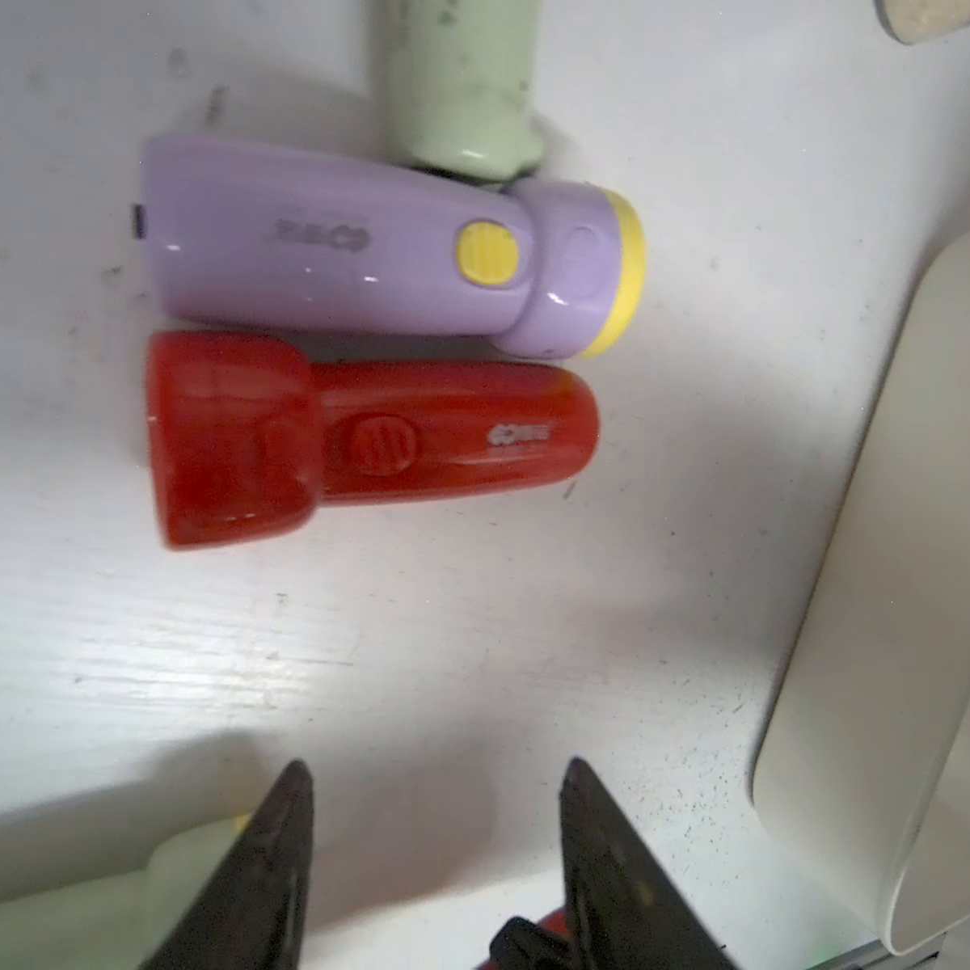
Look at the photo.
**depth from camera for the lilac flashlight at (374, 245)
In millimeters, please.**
The depth is 117 millimeters.

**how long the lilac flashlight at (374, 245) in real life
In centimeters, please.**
About 11.1 centimeters, I think.

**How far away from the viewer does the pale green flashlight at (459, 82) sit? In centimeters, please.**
12.4 centimeters.

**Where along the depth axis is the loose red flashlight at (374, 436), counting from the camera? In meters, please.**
It's roughly 0.124 meters from the lens.

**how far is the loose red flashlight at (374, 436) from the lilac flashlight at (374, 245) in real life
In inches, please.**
~1.5 inches

